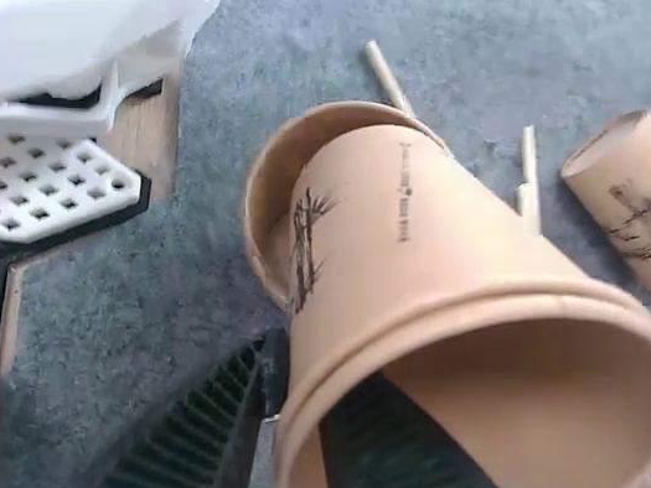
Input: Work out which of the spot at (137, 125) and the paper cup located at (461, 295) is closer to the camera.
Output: The paper cup located at (461, 295)
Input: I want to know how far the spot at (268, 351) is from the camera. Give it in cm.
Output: 12.1 cm
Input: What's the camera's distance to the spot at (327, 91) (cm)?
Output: 28.5 cm
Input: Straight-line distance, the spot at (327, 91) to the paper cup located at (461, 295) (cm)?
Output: 21.2 cm
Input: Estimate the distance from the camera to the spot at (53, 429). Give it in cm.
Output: 22.9 cm
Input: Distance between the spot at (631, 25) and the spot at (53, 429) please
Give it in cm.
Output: 39.6 cm
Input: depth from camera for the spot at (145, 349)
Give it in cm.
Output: 24.3 cm
